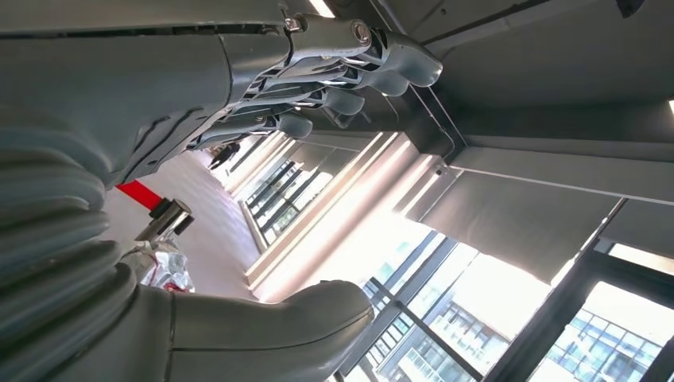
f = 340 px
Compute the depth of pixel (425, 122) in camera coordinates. It's 2.149 m away.
